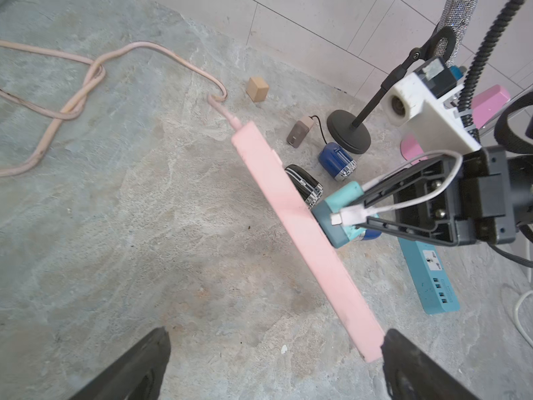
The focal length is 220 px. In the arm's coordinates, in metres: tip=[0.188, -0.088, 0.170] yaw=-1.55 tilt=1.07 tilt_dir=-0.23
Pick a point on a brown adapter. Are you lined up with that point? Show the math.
Brown adapter: at (298, 129)
Going straight down, the gripper lands at: (208, 348)
Gap right in the image: about 0.102 m
Gap up in the image: about 0.309 m
Image right, in the arm's axes = (cos(yaw), sin(yaw)) = (cos(-1.55), sin(-1.55)) = (0.021, -1.000)
Image up, in the arm's axes = (-sin(yaw), cos(yaw)) = (1.000, 0.021)
Move = gap right * image right + gap up * image up = 0.102 * (0.021, -1.000) + 0.309 * (1.000, 0.021) = (0.311, -0.096) m
Target = tip + move = (0.188, -0.088) + (0.311, -0.096) = (0.499, -0.184) m
Distance to move = sqrt(0.311^2 + (-0.096)^2) = 0.325 m
Lined up (within 0.02 m)? 0.325 >= 0.02, so no
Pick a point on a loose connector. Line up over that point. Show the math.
Loose connector: at (348, 217)
Going straight down, the gripper lands at: (208, 348)
Gap right in the image: about 0.077 m
Gap up in the image: about 0.083 m
Image right, in the arm's axes = (cos(yaw), sin(yaw)) = (cos(-1.55), sin(-1.55)) = (0.021, -1.000)
Image up, in the arm's axes = (-sin(yaw), cos(yaw)) = (1.000, 0.021)
Move = gap right * image right + gap up * image up = 0.077 * (0.021, -1.000) + 0.083 * (1.000, 0.021) = (0.085, -0.075) m
Target = tip + move = (0.188, -0.088) + (0.085, -0.075) = (0.273, -0.163) m
Distance to move = sqrt(0.085^2 + (-0.075)^2) = 0.113 m
Lined up already (within 0.02 m)? 0.113 >= 0.02, so no
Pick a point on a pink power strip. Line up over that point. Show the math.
Pink power strip: at (293, 221)
Going straight down, the gripper lands at: (208, 348)
Gap right in the image: about 0.041 m
Gap up in the image: about 0.088 m
Image right, in the arm's axes = (cos(yaw), sin(yaw)) = (cos(-1.55), sin(-1.55)) = (0.021, -1.000)
Image up, in the arm's axes = (-sin(yaw), cos(yaw)) = (1.000, 0.021)
Move = gap right * image right + gap up * image up = 0.041 * (0.021, -1.000) + 0.088 * (1.000, 0.021) = (0.089, -0.039) m
Target = tip + move = (0.188, -0.088) + (0.089, -0.039) = (0.277, -0.127) m
Distance to move = sqrt(0.089^2 + (-0.039)^2) = 0.097 m
Lined up already (within 0.02 m)? 0.097 >= 0.02, so no
